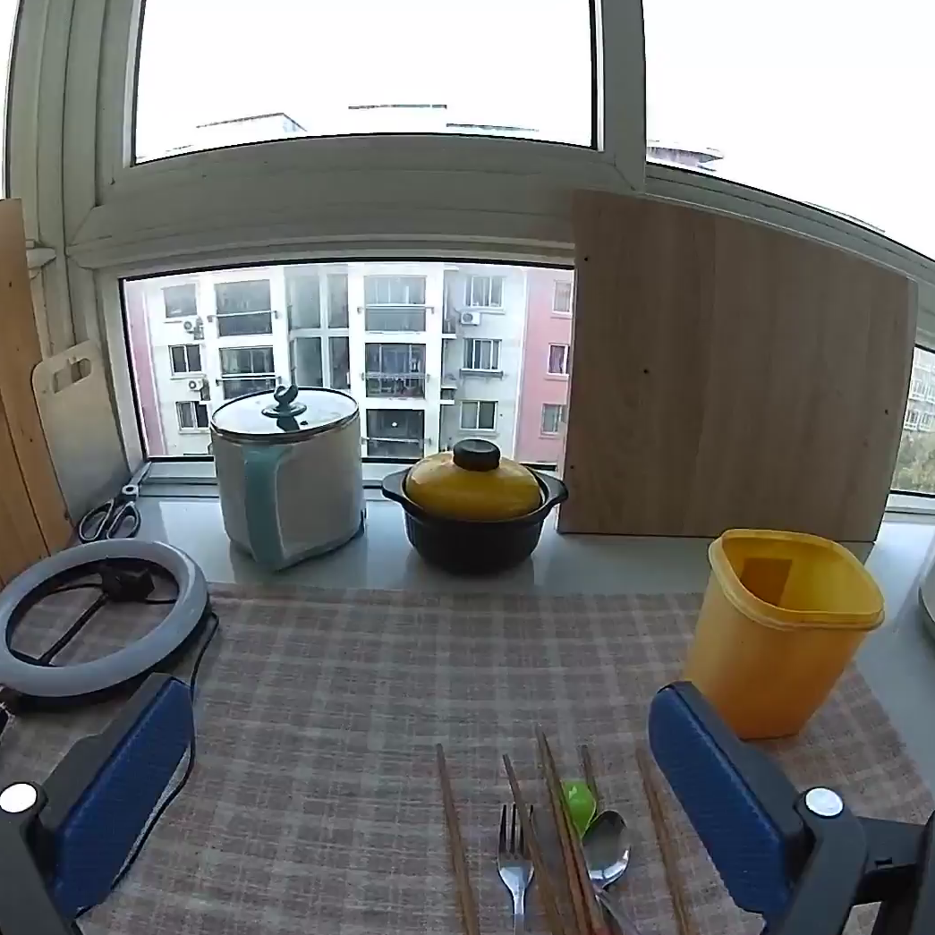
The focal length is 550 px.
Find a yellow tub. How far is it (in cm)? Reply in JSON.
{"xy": [807, 576], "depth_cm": 39.0}
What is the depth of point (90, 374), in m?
0.636
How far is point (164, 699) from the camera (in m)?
0.095
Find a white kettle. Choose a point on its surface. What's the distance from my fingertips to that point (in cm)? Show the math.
Where the fingertips would meet: pixel (414, 669), depth ≈ 13.1 cm
White kettle: pixel (285, 446), depth ≈ 52.5 cm
Ahead = object depth - fingertip depth = 52.5 - 13.1 = 39.4 cm
Right of the fingertips ≈ -12.6 cm
Down from the fingertips ≈ -11.1 cm
Distance = sqrt(ahead^2 + right^2 + down^2) = sqrt(39.4^2 + (-12.6)^2 + (-11.1)^2) = 42.8 cm
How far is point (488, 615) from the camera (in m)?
0.524
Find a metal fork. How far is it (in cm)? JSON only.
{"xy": [514, 867], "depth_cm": 29.7}
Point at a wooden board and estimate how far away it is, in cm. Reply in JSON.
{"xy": [743, 358], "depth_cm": 56.4}
